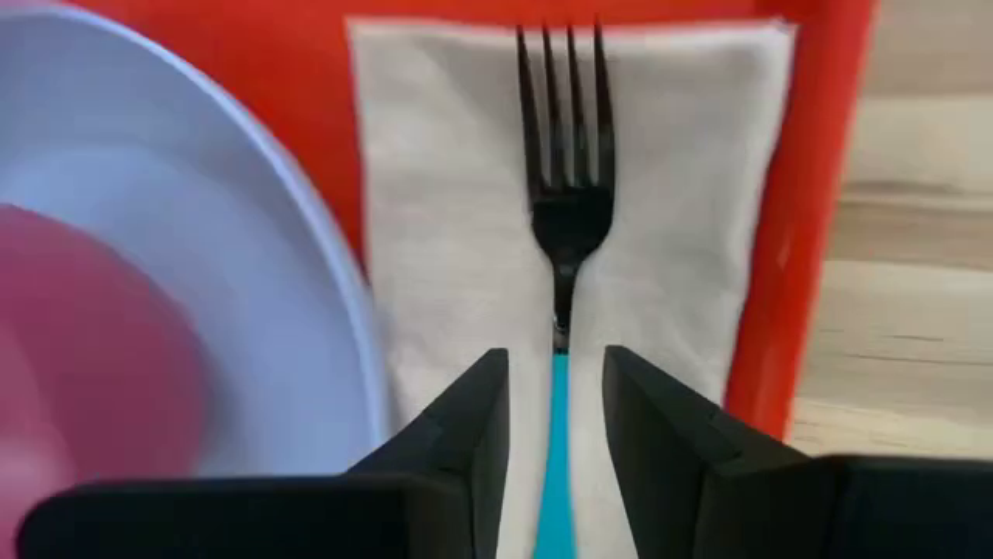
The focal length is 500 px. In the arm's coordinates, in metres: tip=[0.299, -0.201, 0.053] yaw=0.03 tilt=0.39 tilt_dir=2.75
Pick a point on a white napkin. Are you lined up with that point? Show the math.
White napkin: pixel (460, 272)
Going straight down, the gripper lands at: (594, 309)
Error right in the image ≈ -0.045 m
Error up in the image ≈ 0.009 m
Image right, in the arm's axes = (cos(yaw), sin(yaw)) = (cos(0.03), sin(0.03)) = (1.000, 0.030)
Image up, in the arm's axes = (-sin(yaw), cos(yaw)) = (-0.030, 1.000)
Move = error right × image right + error up × image up = -0.045 × (1.000, 0.030) + 0.009 × (-0.030, 1.000) = (-0.045, 0.008) m
New position = tip + move = (0.299, -0.201) + (-0.045, 0.008) = (0.254, -0.193) m
Length of the move = √((-0.045)² + 0.008²) = 0.046 m
Lined up (within 0.02 m)? 0.046 ≥ 0.02, so no
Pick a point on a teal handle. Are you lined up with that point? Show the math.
Teal handle: pixel (556, 536)
Going straight down, the gripper lands at: (594, 309)
Error right in the image ≈ -0.010 m
Error up in the image ≈ -0.084 m
Image right, in the arm's axes = (cos(yaw), sin(yaw)) = (cos(0.03), sin(0.03)) = (1.000, 0.030)
Image up, in the arm's axes = (-sin(yaw), cos(yaw)) = (-0.030, 1.000)
Move = error right × image right + error up × image up = -0.010 × (1.000, 0.030) + (-0.084) × (-0.030, 1.000) = (-0.007, -0.084) m
New position = tip + move = (0.299, -0.201) + (-0.007, -0.084) = (0.292, -0.285) m
Length of the move = √((-0.007)² + (-0.084)²) = 0.084 m
Lined up (within 0.02 m)? 0.084 ≥ 0.02, so no
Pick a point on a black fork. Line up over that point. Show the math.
Black fork: pixel (570, 196)
Going straight down, the gripper lands at: (594, 309)
Error right in the image ≈ -0.008 m
Error up in the image ≈ 0.035 m
Image right, in the arm's axes = (cos(yaw), sin(yaw)) = (cos(0.03), sin(0.03)) = (1.000, 0.030)
Image up, in the arm's axes = (-sin(yaw), cos(yaw)) = (-0.030, 1.000)
Move = error right × image right + error up × image up = -0.008 × (1.000, 0.030) + 0.035 × (-0.030, 1.000) = (-0.009, 0.035) m
New position = tip + move = (0.299, -0.201) + (-0.009, 0.035) = (0.290, -0.166) m
Length of the move = √((-0.009)² + 0.035²) = 0.036 m
Already lined up (within 0.02 m)? 0.036 ≥ 0.02, so no
